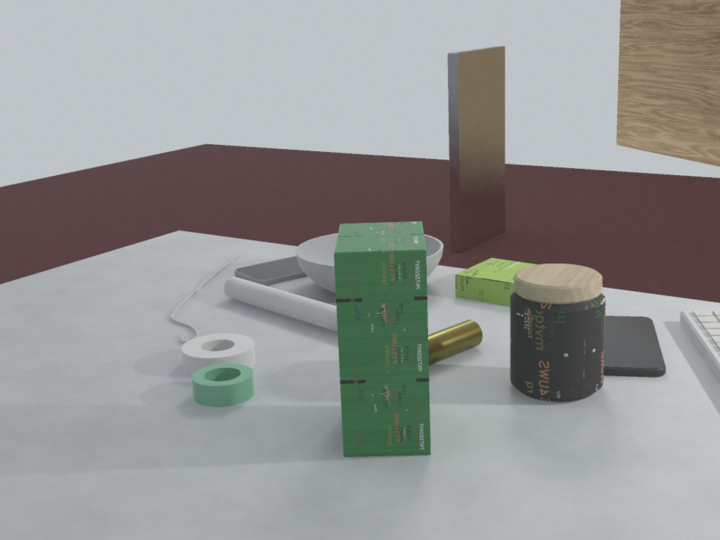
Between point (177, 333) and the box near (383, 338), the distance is 37.7 cm.
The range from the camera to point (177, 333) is 102.3 cm.
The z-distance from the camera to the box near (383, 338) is 70.8 cm.
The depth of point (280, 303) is 105.2 cm.
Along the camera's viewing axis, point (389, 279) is 69.6 cm out.
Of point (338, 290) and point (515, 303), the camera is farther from point (515, 303).
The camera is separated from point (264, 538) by 62.9 cm.
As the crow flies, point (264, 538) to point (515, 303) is 30.2 cm.
